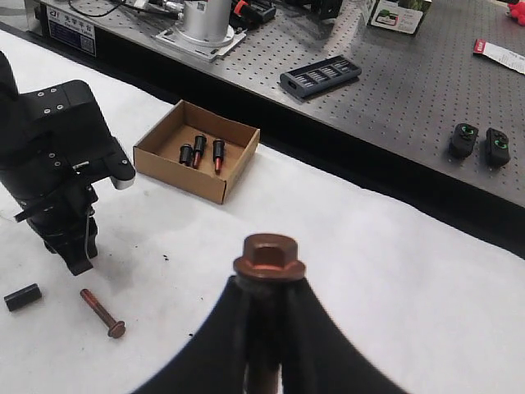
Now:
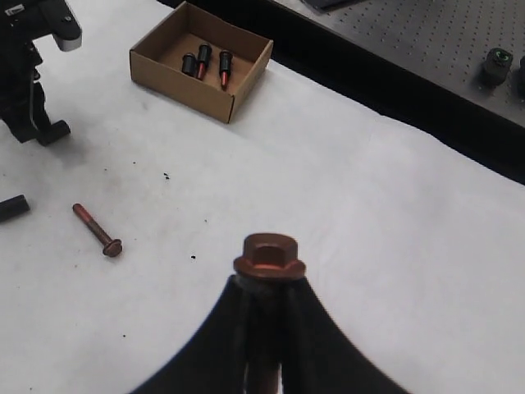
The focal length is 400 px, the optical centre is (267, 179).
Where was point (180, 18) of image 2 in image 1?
[178, 114]
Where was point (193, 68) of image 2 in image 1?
[189, 157]
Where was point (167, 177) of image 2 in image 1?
[166, 258]
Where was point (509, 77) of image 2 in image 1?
[477, 148]
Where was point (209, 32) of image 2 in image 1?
[204, 124]
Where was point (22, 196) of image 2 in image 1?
[35, 285]
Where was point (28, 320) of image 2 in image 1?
out of view
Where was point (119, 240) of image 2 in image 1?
[122, 322]
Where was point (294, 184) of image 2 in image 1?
hidden
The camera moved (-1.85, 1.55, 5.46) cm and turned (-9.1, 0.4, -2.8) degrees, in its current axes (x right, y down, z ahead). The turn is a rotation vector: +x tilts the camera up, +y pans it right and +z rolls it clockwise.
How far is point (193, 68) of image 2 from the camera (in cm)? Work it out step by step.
Same point in image 1: (189, 157)
Lens distortion: small
Without the rotation = (189, 157) rotated by (9.1, -0.4, 2.8) degrees = (187, 88)
Shift in y = 88 - 68 = 20 px
Pixels from centre = 88 - 179 = -91 px
Depth = (focal length * move down - pixels from centre * move ahead) / shift = (400 * 1.55 - (-91) * 5.46) / 20 = (620 - (-496.86)) / 20 = 1116.86 / 20 = 55.8 cm
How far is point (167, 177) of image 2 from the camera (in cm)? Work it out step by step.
Same point in image 1: (166, 258)
Lens distortion: small
Without the rotation = (166, 258) rotated by (9.1, -0.4, 2.8) degrees = (163, 189)
Shift in y = 189 - 177 = 12 px
Pixels from centre = 189 - 179 = 10 px
Depth = (focal length * move down - pixels from centre * move ahead) / shift = (400 * 1.55 - 10 * 5.46) / 12 = (620 - 54.6) / 12 = 565.4 / 12 = 47.1 cm
